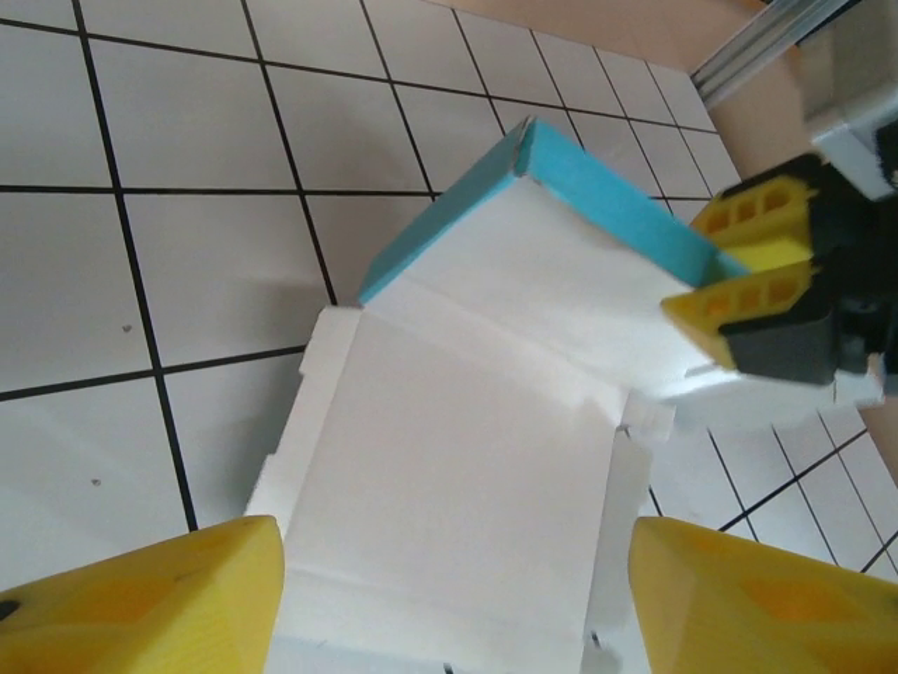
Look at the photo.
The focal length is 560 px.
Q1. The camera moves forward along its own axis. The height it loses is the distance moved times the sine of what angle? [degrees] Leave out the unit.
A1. 51

